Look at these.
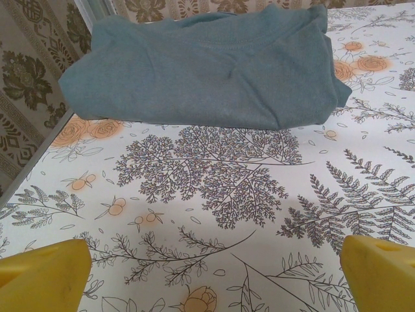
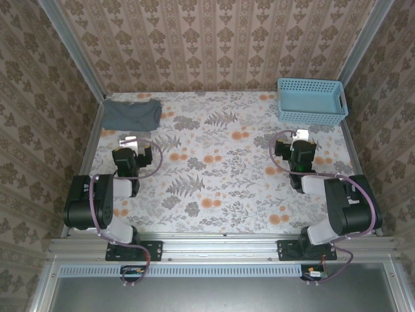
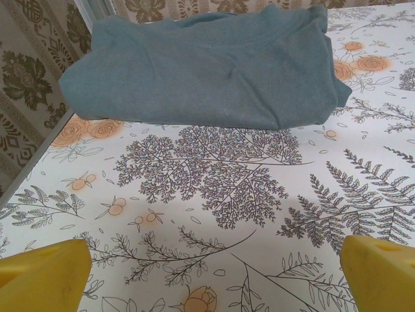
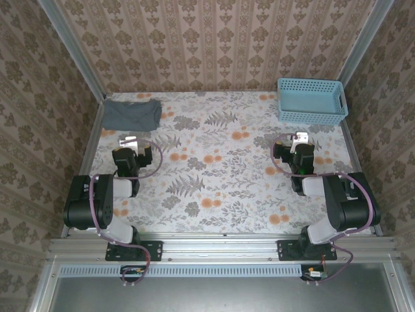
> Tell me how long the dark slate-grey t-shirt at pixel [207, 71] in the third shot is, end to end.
24.4 cm
